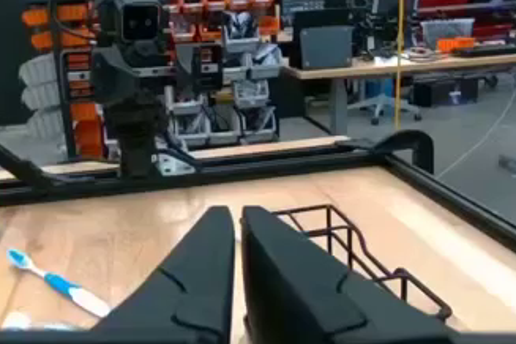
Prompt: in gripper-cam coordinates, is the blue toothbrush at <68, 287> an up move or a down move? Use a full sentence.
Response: In image space, the end effector points at the blue toothbrush at <68, 287> after moving down.

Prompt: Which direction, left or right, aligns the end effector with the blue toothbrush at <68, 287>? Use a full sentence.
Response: To bring the tool in line with the blue toothbrush at <68, 287>, nudge it left.

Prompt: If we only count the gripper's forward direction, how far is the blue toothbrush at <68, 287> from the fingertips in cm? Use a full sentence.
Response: The forward distance from the fingertips along the gripper's pointing direction to the blue toothbrush at <68, 287> is 30.8 centimeters.

